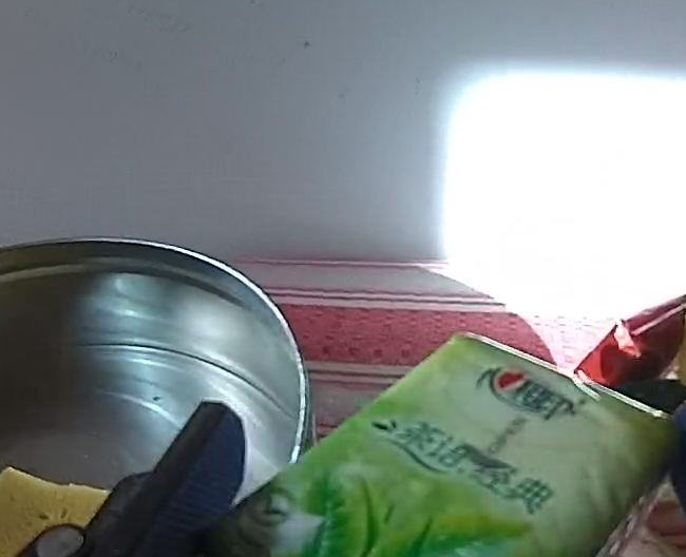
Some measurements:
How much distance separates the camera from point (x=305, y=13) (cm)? It's roughly 35.5 cm from the lens.
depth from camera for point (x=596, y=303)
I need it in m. 0.353 m or so.
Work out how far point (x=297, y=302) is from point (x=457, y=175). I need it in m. About 0.125 m.
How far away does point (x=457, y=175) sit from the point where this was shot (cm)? I'd say 39.1 cm.
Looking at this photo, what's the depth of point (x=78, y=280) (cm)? 31.4 cm.
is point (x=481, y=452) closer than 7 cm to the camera no
